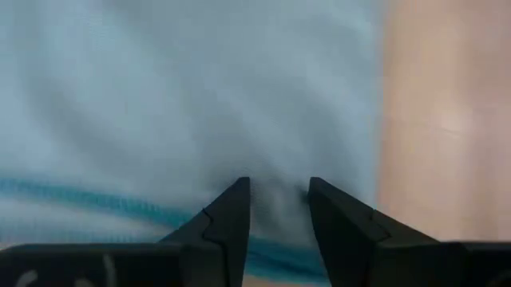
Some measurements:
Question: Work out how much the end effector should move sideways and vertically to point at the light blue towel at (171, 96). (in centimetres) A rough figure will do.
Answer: left by 5, up by 4

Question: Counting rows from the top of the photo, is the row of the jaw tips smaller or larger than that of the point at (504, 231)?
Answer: smaller

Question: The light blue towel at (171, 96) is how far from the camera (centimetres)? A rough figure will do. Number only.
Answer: 11

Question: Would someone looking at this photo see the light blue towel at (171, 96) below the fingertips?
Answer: no

